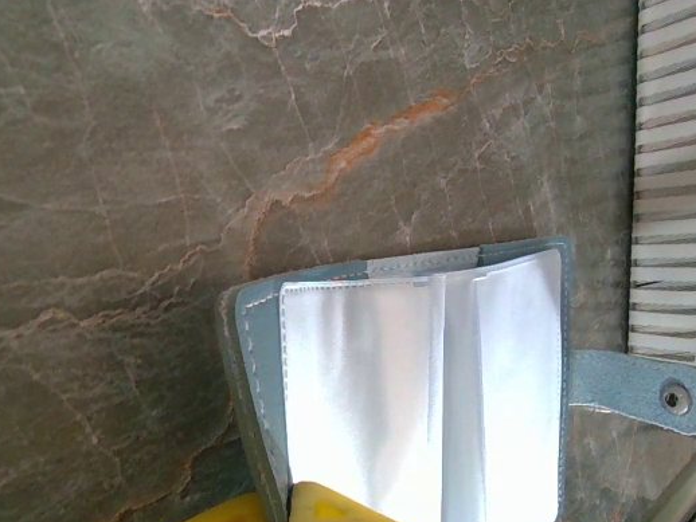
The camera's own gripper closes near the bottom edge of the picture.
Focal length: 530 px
Distance from the jaw tips to the holder @ (x=671, y=159) along the approach axis?
A. 15.5 centimeters B. 32.3 centimeters

A

alignment move for the teal wallet @ (x=395, y=400)?
A. right: 2.5 centimeters / up: 0.1 centimeters B. left: 2.5 centimeters / up: 0.1 centimeters

A

Which side of the fingers is the holder @ (x=671, y=159) on, and how far over?
A. right: 15.6 centimeters B. left: 15.6 centimeters

A

In the end effector frame, what up/down move lines me up with the holder @ (x=671, y=159)?
A. up: 3.8 centimeters B. down: 3.8 centimeters

A

By how much should the gripper move forward to bring its tips level with the teal wallet @ (x=395, y=400)?
A. 3.4 centimeters B. 2.2 centimeters C. 1.4 centimeters

A

